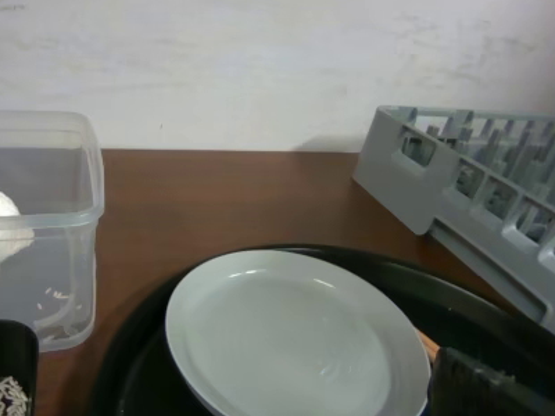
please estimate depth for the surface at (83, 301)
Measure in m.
Roughly 0.278 meters
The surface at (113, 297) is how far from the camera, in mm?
Roughly 354 millimeters
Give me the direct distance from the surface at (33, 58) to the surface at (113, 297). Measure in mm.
Roughly 343 millimeters
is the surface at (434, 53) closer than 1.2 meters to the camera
Yes
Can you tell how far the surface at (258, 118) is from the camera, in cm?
Roughly 67.2 centimeters
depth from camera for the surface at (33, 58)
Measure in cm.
Roughly 51.5 centimeters
